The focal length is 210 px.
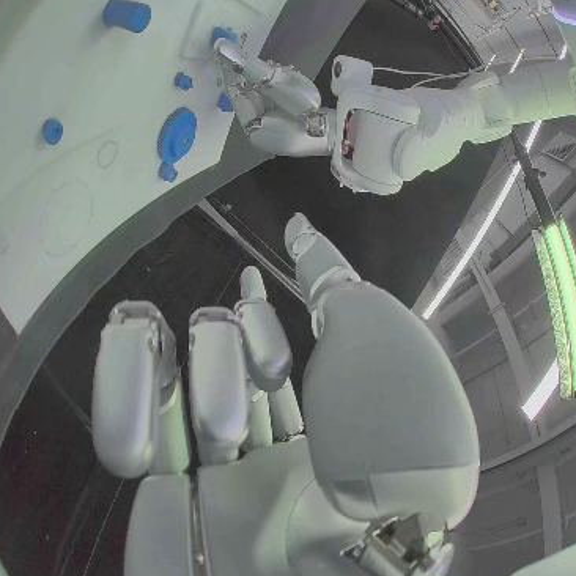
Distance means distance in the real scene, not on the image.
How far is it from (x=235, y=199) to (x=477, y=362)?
9.640ft

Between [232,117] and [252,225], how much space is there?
78.8cm

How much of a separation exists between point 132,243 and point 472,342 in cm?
306.2

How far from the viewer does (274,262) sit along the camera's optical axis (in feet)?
3.59

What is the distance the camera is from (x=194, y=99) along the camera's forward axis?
8.79 inches

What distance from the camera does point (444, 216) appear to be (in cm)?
105.1

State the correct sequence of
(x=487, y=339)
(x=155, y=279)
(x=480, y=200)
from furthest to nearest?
1. (x=480, y=200)
2. (x=487, y=339)
3. (x=155, y=279)

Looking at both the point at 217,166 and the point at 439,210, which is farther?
the point at 439,210

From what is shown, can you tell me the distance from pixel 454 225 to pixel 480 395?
2.03 m

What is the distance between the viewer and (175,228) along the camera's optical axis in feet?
2.91

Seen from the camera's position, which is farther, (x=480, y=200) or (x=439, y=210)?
(x=480, y=200)

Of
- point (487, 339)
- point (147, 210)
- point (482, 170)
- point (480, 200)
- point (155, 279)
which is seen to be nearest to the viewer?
point (147, 210)

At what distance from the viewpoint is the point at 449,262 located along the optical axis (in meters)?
2.56

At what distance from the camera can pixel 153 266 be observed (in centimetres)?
79.4

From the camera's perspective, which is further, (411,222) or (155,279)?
(411,222)

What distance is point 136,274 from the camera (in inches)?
29.55

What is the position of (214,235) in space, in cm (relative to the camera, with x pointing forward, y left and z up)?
(97.3, 34.7, 20.3)

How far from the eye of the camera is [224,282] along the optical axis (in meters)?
0.92

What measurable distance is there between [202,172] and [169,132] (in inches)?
6.37

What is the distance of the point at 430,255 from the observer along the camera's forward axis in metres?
1.12

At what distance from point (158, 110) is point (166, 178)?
0.260ft

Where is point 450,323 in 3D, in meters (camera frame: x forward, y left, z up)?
(2.332, -2.208, -0.342)

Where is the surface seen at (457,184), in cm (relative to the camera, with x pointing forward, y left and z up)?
(99.5, -101.6, 53.9)
